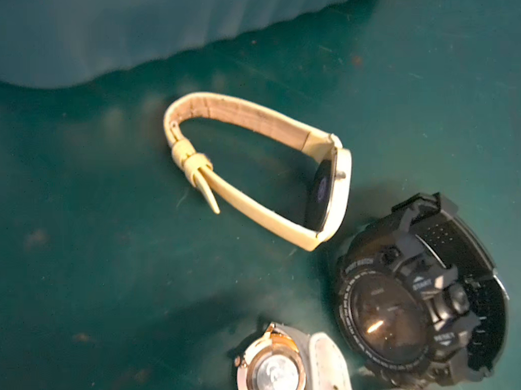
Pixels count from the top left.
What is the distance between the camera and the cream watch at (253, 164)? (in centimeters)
15.0cm
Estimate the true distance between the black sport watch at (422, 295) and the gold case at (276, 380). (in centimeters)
6.3cm
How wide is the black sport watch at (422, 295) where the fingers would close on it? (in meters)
0.062m
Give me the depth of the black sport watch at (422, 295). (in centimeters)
11.7cm
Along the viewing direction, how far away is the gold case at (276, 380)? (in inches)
5.3in
